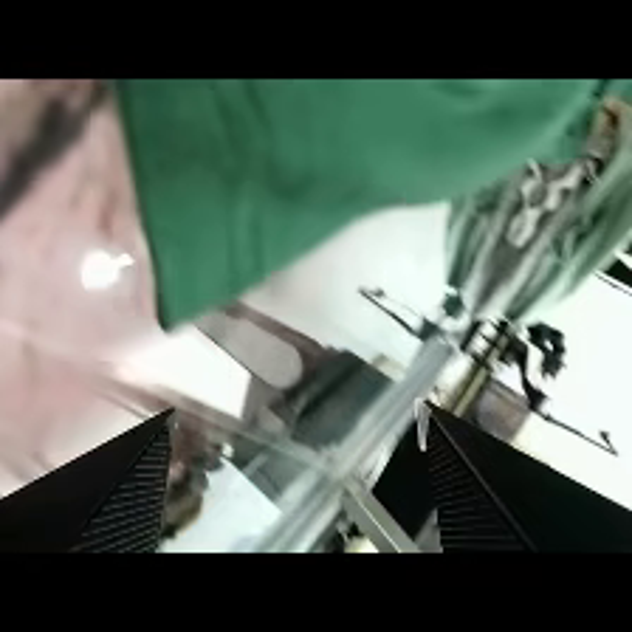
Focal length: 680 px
The spot at column 610, row 258 — depth? Answer in a sentence.
I'd estimate 32.9 inches.

How far away does the spot at column 308, row 503 sit from the point where this was shot? Answer in a sentence.
It's roughly 21.4 inches from the lens.

what depth is the spot at column 444, row 376 at
Answer in a sentence.
I'd estimate 32.4 inches.

How far is the spot at column 610, row 258 located from the spot at column 376, row 523? Answer in a sentence.
My estimate is 19.5 inches.

Distance from camera: which is greater, the spot at column 506, row 407 or the spot at column 599, row 196? Tell me briefly.
Farther: the spot at column 506, row 407

Which is nearer in depth, the spot at column 221, row 537 or the spot at column 376, row 523? Answer in a sentence.
The spot at column 221, row 537 is the nearer one.

